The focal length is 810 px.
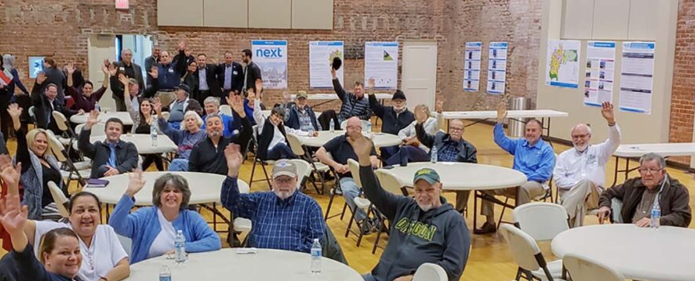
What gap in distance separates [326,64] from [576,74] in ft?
19.3

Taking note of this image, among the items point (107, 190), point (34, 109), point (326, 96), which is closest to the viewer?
point (107, 190)

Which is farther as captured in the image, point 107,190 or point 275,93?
point 275,93

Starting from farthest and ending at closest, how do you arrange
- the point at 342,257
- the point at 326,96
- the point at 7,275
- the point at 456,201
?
the point at 326,96 → the point at 456,201 → the point at 342,257 → the point at 7,275

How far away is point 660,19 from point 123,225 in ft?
33.6

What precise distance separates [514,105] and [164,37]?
7.35 metres

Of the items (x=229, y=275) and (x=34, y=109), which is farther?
(x=34, y=109)

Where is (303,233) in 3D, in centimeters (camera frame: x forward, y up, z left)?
(500, -58, 27)

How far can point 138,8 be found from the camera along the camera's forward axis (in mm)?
16674

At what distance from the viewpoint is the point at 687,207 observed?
579cm

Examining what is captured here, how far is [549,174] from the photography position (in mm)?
8019

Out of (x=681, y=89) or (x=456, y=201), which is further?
(x=681, y=89)

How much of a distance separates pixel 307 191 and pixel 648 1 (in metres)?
6.63

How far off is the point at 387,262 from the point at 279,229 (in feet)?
2.43

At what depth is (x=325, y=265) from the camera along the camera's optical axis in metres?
4.33

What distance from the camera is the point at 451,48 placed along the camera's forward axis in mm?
19176

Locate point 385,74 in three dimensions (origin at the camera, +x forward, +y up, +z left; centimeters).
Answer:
(1885, 154, -88)

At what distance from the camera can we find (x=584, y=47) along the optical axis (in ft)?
47.1

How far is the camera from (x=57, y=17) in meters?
16.1

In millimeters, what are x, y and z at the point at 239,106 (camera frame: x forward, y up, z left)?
(7376, 314, 993)

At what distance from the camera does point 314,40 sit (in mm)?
18138

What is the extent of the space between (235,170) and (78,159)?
6176mm

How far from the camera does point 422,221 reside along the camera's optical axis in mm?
4745
